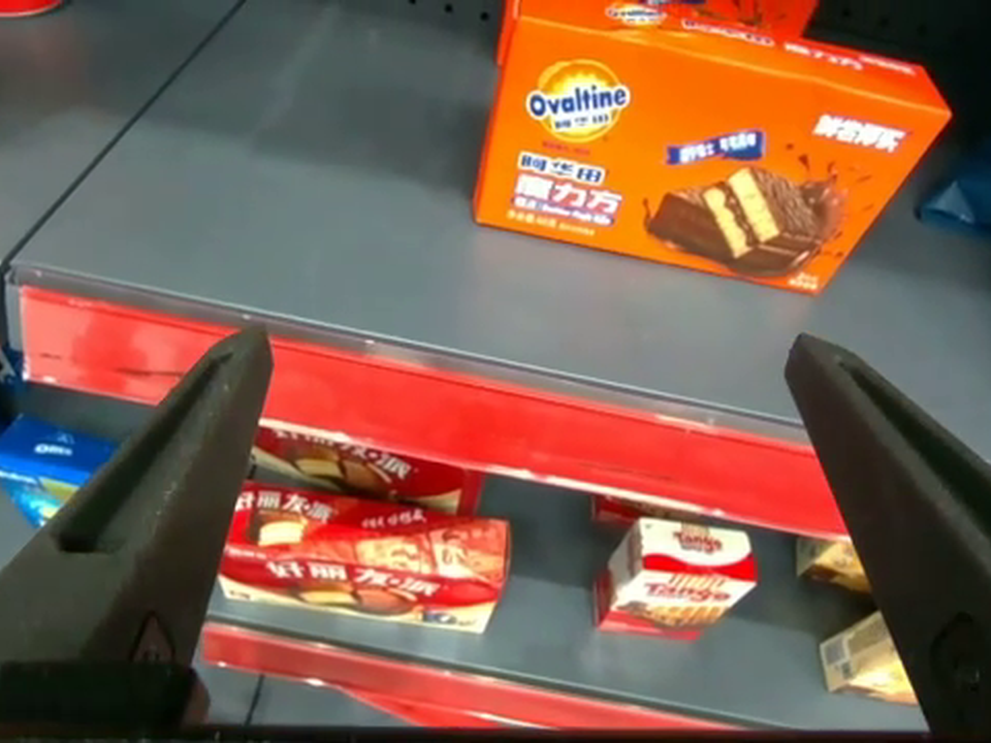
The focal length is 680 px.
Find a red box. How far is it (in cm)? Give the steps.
Pixel: (680, 574)
Opposite edges: (605, 571), (751, 589)
Size in the image = √((751 − 605)² + (589 − 571)²) = 147 px
True size ≈ 12.1 cm
Distance = focal length × true size / size in the image = 680 × 12.1 / 147 = 56.0 cm
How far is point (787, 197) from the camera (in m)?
0.294
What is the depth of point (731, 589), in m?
0.554
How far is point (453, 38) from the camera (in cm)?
43.4
